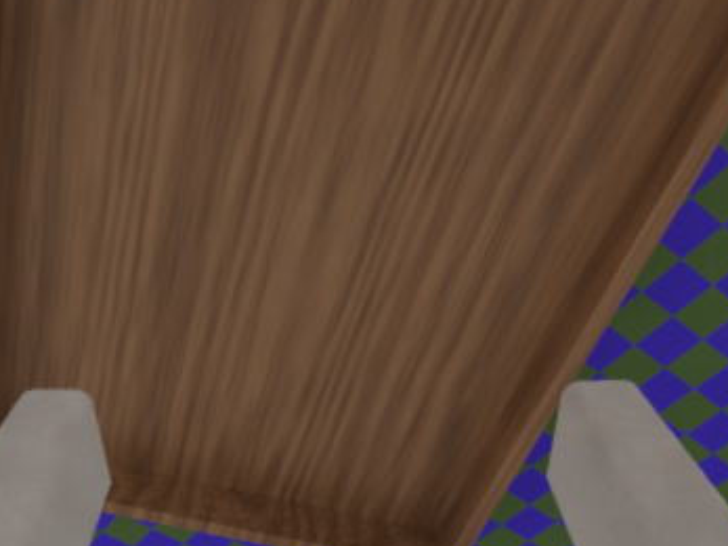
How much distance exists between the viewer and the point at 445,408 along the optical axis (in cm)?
22.1

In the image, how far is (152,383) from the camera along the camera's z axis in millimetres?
209

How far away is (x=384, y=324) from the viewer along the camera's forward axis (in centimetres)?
20.1

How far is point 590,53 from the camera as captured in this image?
0.158 meters

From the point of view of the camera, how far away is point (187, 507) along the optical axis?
226 millimetres

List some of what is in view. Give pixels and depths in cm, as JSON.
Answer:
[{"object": "tray", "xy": [351, 45], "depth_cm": 15.3}]

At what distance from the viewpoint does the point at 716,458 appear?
0.797ft

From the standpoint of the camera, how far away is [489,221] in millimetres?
183

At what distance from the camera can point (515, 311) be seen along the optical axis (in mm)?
200
